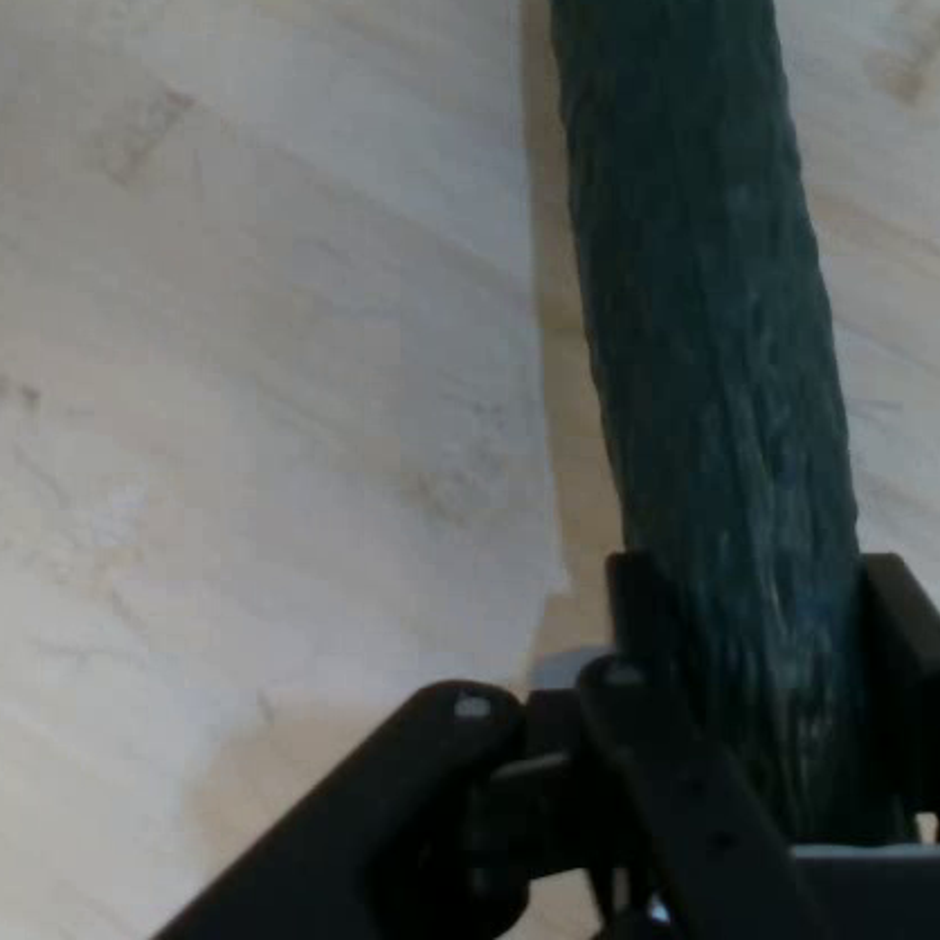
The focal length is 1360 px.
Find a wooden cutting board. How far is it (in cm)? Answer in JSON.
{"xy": [172, 356], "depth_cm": 27.4}
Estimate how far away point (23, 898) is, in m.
0.248
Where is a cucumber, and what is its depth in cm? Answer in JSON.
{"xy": [700, 288], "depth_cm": 17.5}
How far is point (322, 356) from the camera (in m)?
0.272
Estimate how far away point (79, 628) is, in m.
0.260
